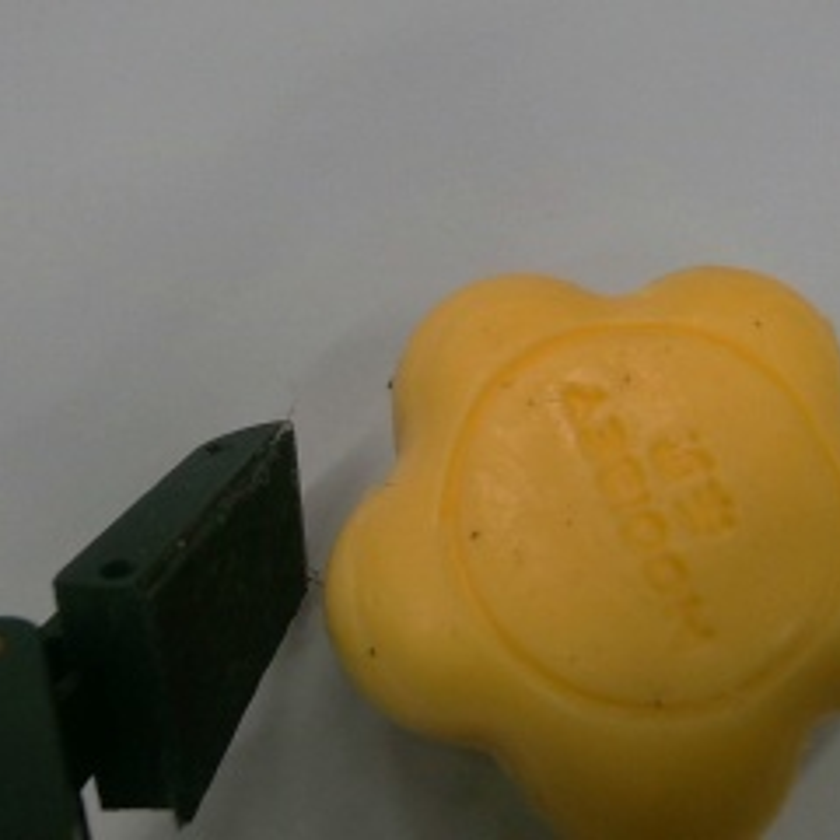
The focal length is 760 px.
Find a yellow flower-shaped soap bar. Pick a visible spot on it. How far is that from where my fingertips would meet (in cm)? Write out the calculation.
Where the fingertips would meet: pixel (576, 470), depth ≈ 11.4 cm
Yellow flower-shaped soap bar: pixel (635, 540), depth ≈ 7.1 cm
Forward = object depth - fingertip depth = 7.1 - 11.4 = -4.3 cm
Right of the fingertips ≈ 0.2 cm
Down from the fingertips ≈ 0.4 cm
Straight-line distance = √(forward² + right² + down²) = √((-4.3)² + 0.2² + 0.4²) = 4.3 cm
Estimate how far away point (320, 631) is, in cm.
9.3
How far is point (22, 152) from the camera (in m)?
0.128
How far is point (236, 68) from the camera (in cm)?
13.5
